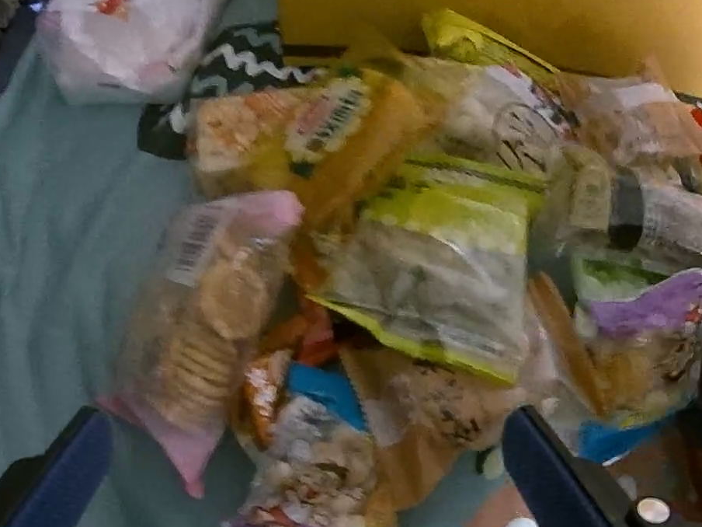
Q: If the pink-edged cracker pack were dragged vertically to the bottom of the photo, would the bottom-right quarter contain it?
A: No.
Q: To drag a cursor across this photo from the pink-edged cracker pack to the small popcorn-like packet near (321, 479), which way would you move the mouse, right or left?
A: Right.
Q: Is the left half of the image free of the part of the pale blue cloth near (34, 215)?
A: No.
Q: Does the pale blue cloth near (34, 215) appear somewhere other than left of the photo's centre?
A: No.
